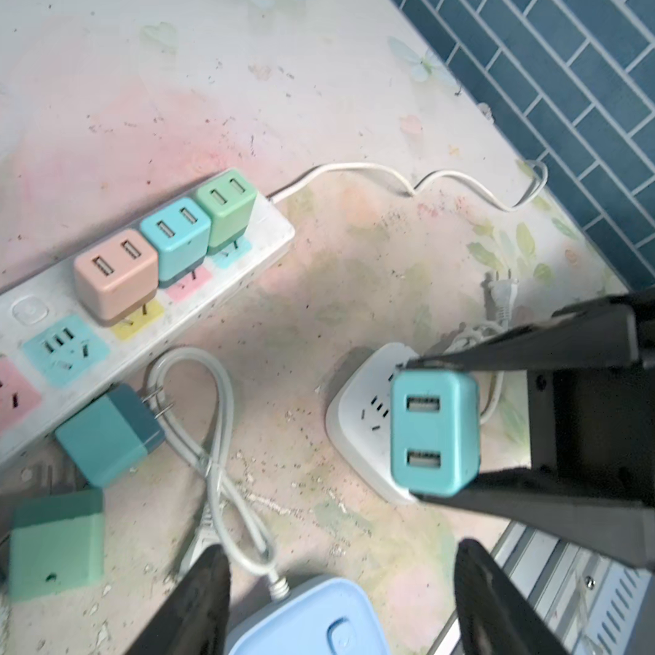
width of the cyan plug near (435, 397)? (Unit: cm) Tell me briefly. Something like 3.2 centimeters.
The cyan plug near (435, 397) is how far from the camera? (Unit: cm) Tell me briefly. Somewhere near 14.8 centimeters.
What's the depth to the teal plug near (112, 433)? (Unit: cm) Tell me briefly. About 24.7 centimeters from the camera.
